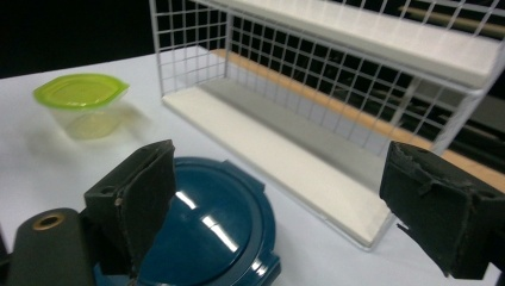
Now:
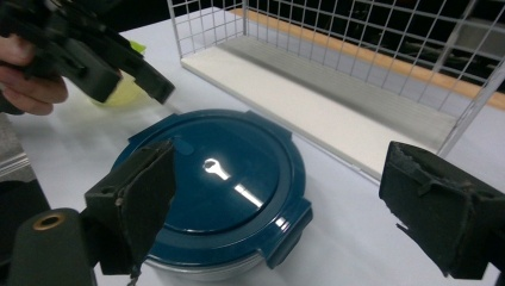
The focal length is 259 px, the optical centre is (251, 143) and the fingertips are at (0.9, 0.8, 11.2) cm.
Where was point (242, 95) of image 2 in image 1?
[219, 138]
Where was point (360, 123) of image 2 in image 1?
[328, 173]
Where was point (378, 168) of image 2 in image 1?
[342, 219]
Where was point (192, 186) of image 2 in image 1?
[170, 228]
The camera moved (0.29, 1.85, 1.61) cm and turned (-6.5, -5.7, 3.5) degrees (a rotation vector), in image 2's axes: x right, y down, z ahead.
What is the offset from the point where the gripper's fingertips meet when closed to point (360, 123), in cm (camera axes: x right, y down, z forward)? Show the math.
Match in image 1: (328, 173)
Lens distortion: small
With the camera's turn undone = (328, 173) rotated by (6.5, 5.7, -3.5) degrees = (357, 138)
Shift in y = 138 - 123 = 15 px
Pixels from centre = 138 - 143 = -5 px
Depth = (focal length · move down - pixels from centre · move ahead) / shift = (259 · 1.85 - (-5) · 1.61) / 15 = (479.15 - (-8.05)) / 15 = 487.2 / 15 = 32.5 cm
Right of the camera = (x - centre x) · depth / focal length = (360 - 251) · 32.5 / 259 = 13.7 cm
Down from the camera = (y - centre y) · depth / focal length = (123 - 143) · 32.5 / 259 = -2.5 cm
From the fingertips = (right, down, depth) - fingertips = (13.7, -2.5, 32.5) - (0.9, 0.8, 11.2) = (12.8, -3.3, 21.3) cm
Would closing now pinch that exact spot? no
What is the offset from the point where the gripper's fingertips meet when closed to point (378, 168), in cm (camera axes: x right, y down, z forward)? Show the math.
Match in image 1: (342, 219)
Lens distortion: small
With the camera's turn undone = (342, 219) rotated by (6.5, 5.7, -3.5) degrees = (373, 184)
Shift in y = 184 - 168 = 16 px
Pixels from centre = 184 - 143 = 41 px
Depth = (focal length · move down - pixels from centre · move ahead) / shift = (259 · 1.85 - 41 · 1.61) / 16 = (479.15 - 66.01) / 16 = 413.14 / 16 = 25.8 cm
Right of the camera = (x - centre x) · depth / focal length = (378 - 251) · 25.8 / 259 = 12.7 cm
Down from the camera = (y - centre y) · depth / focal length = (168 - 143) · 25.8 / 259 = 2.5 cm
From the fingertips = (right, down, depth) - fingertips = (12.7, 2.5, 25.8) - (0.9, 0.8, 11.2) = (11.8, 1.7, 14.6) cm
Would closing now pinch that exact spot? no
